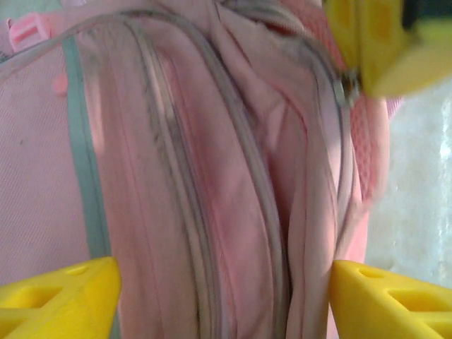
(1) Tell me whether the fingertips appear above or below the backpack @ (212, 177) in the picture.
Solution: below
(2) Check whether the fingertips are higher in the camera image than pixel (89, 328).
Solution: yes
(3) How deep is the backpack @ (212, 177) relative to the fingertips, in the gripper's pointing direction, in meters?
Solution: 0.044
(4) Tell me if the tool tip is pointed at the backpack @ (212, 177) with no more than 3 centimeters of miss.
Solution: yes
